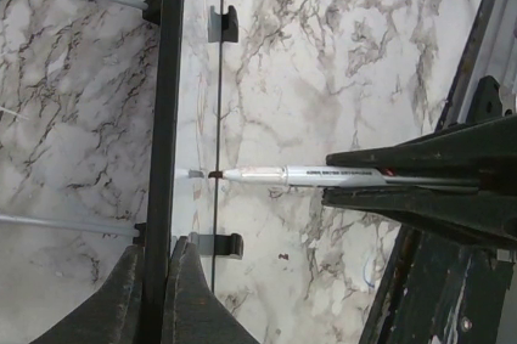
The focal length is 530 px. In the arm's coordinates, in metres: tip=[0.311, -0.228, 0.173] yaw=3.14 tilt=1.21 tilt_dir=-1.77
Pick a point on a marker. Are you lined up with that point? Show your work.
Marker: pixel (324, 176)
Where the gripper would land if it went straight down: (29, 300)
Error right in the picture ≈ 0.100 m
Error up in the picture ≈ 0.049 m
Picture right, in the arm's axes = (cos(yaw), sin(yaw)) = (cos(3.14), sin(3.14)) = (-1.000, 0.002)
Picture up, in the arm's axes = (-sin(yaw), cos(yaw)) = (-0.002, -1.000)
Move = error right × picture right + error up × picture up = 0.100 × (-1.000, 0.002) + 0.049 × (-0.002, -1.000) = (-0.100, -0.049) m
Target = tip + move = (0.311, -0.228) + (-0.100, -0.049) = (0.211, -0.277) m
Distance to move = √((-0.100)² + (-0.049)²) = 0.111 m
Lined up (within 0.02 m)? 0.111 ≥ 0.02, so no
